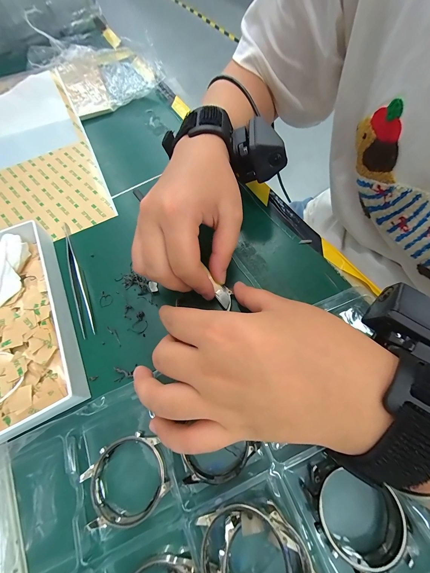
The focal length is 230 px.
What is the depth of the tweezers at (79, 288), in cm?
22.3
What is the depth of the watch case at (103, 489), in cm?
15.1
